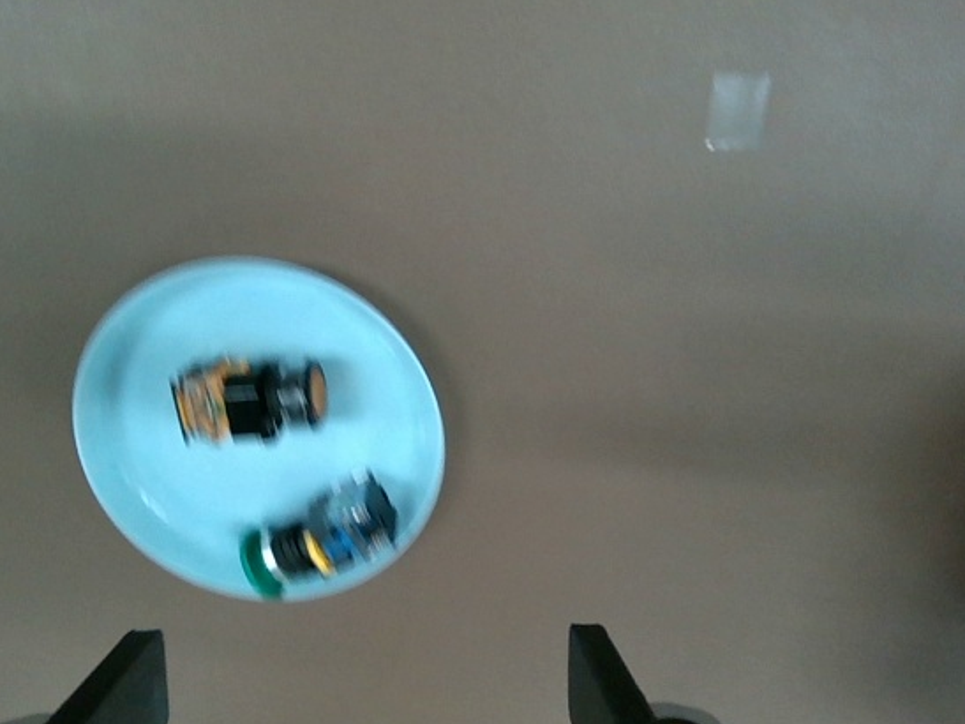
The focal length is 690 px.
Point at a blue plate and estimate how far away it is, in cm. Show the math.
Location: (180, 498)
Opposite edges: (74, 429), (441, 429)
Size in the image = 441 − 74 = 367 px
Actual size ≈ 18.4 cm
Distance = focal length × actual size / size in the image = 690 × 18.4 / 367 = 34.6 cm
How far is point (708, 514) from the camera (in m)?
0.370
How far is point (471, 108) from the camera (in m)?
0.299
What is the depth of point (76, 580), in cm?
39.5
